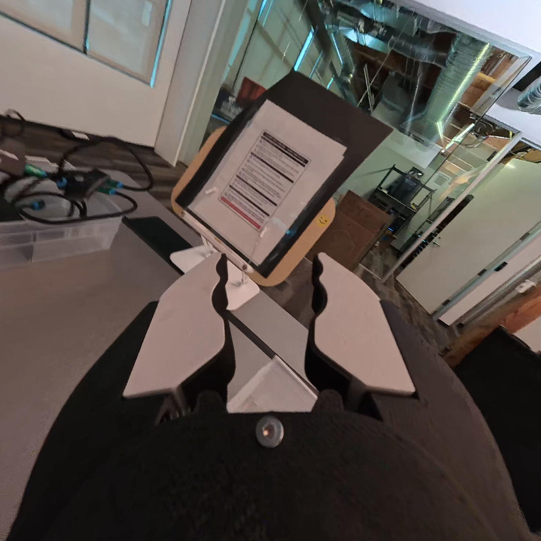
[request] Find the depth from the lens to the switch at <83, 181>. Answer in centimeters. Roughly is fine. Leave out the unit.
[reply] 48
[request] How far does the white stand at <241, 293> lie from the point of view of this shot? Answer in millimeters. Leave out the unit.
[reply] 638
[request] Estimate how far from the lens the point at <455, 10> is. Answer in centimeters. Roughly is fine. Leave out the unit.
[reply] 181
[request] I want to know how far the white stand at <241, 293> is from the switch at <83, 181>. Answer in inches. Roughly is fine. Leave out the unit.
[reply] 17
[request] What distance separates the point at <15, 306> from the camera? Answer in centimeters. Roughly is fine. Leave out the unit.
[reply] 36
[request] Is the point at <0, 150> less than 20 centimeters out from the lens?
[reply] No.
